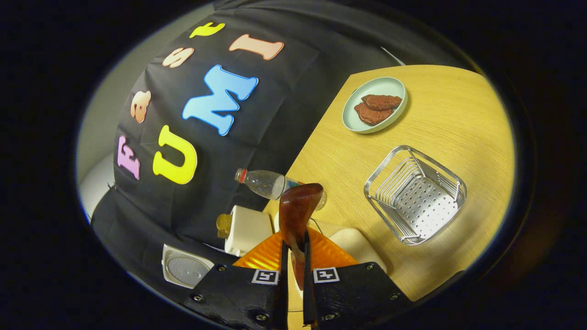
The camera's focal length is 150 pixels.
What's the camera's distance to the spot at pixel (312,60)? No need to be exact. 21 inches
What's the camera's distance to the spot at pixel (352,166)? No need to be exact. 13 inches
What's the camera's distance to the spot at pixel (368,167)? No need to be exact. 11 inches
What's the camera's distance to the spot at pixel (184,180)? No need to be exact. 27 inches
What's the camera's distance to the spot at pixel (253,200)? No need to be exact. 32 inches
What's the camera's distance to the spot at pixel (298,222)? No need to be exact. 4 inches
